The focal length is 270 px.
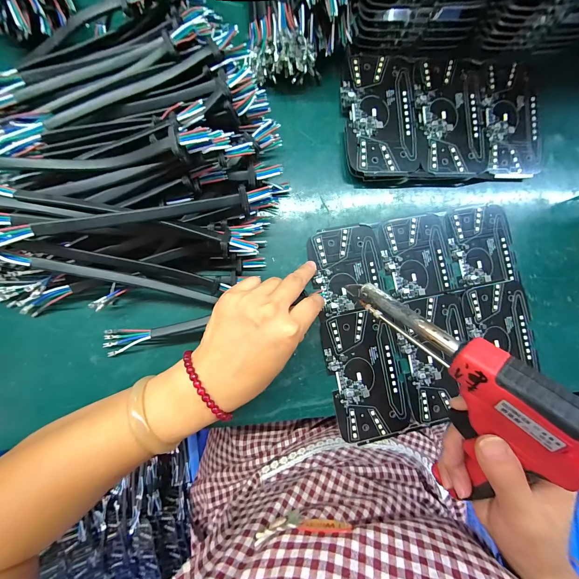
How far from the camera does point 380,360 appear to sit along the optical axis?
28.1 centimetres

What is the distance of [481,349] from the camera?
0.177 meters

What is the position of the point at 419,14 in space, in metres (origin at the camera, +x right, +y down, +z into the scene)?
(0.128, -0.271, 0.265)

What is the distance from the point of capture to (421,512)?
0.284 m

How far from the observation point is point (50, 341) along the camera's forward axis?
0.246 m

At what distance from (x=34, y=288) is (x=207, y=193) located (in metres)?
0.171

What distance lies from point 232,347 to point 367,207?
20.5 cm

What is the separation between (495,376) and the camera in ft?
0.542

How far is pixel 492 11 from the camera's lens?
283 millimetres

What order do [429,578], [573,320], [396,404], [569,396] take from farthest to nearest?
1. [573,320]
2. [396,404]
3. [429,578]
4. [569,396]

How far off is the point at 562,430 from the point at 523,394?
0.022 meters

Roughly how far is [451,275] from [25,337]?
1.403ft

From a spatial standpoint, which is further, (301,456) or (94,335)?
(301,456)

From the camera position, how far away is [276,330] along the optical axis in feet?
0.633

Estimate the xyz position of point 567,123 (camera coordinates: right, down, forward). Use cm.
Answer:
(33.4, -20.0, 32.3)

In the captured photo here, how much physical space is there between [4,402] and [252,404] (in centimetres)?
21.8

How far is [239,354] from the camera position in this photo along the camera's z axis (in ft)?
0.652

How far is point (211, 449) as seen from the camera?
15.24 inches

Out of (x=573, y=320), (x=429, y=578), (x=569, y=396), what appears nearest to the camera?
(x=569, y=396)

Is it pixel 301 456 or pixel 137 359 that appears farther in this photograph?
pixel 301 456

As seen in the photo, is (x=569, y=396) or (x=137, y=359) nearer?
(x=569, y=396)

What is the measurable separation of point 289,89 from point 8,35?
0.838ft

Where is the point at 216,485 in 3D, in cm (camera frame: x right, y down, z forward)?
(-9.9, 26.6, 36.4)
